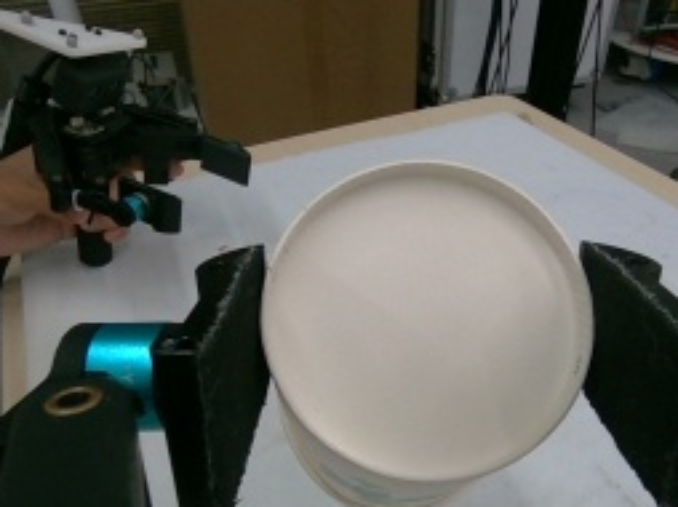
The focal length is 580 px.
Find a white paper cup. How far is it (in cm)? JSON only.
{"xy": [428, 305], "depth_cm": 9.8}
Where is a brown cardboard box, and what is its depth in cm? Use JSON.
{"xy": [302, 62], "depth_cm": 176.9}
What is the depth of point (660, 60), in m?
2.606
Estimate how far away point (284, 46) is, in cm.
171.4
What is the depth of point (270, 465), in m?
0.299
